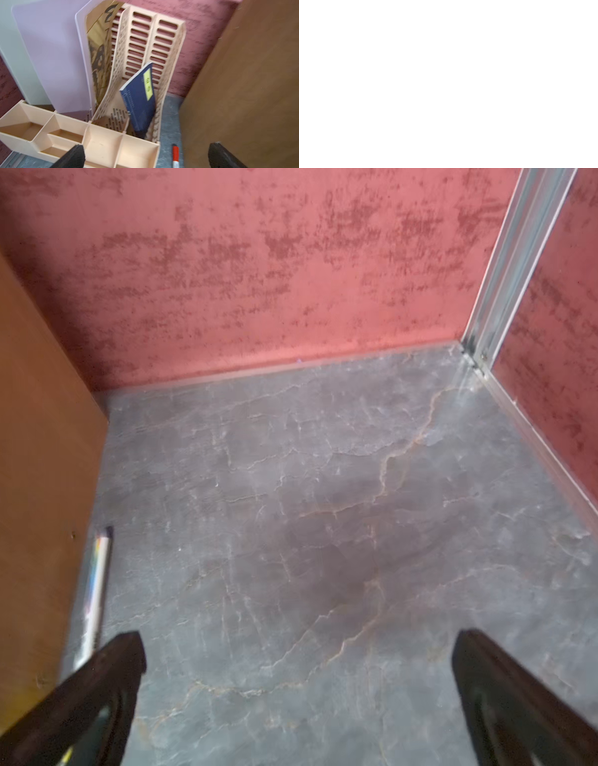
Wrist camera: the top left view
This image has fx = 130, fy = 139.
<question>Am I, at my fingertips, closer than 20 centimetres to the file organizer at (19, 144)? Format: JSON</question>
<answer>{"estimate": false}</answer>
